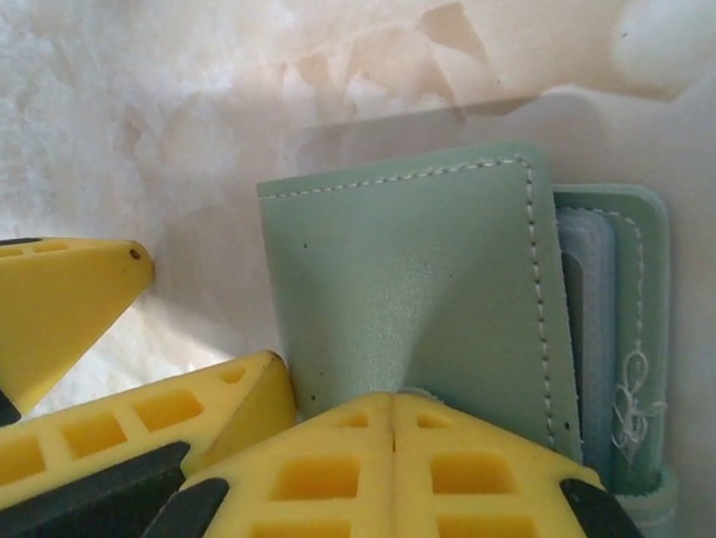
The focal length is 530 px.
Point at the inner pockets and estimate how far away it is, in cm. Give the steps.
Pixel: (613, 310)
Edge pixels: (583, 209), (611, 468)
Size in pixels = sqrt((611 - 583)^2 + (468 - 209)^2) = 261 px
Physical size ≈ 4.3 cm
Distance = focal length * physical size / size in pixels = 530 * 4.3 / 261 = 8.7 cm
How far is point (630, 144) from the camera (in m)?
0.078
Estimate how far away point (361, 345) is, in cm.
10.1
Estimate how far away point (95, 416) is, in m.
0.086
